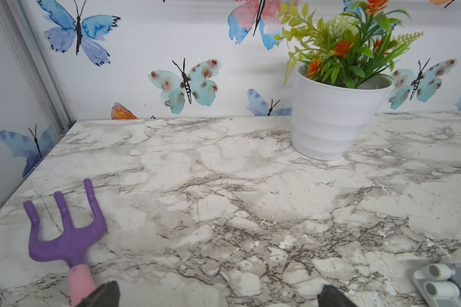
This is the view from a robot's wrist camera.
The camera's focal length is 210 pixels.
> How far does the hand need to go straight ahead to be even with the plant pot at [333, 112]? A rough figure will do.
Moving straight along its axis, the tool tip reaches the level of the plant pot at [333, 112] after 23 cm.
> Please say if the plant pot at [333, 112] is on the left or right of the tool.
Horizontally, the plant pot at [333, 112] is offset from the gripper to the right.
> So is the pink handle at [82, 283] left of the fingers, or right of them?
In this image, the pink handle at [82, 283] sits on the gripper's left.
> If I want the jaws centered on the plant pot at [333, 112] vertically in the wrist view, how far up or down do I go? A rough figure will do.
In the eye-in-hand camera, the up/down gap between the gripper's aim and the plant pot at [333, 112] is 3 cm up.
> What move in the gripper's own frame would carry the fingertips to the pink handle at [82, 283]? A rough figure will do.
In the gripper's frame, the offset from the fingertips to the pink handle at [82, 283] is 12 cm left, 8 cm down and 7 cm forward.
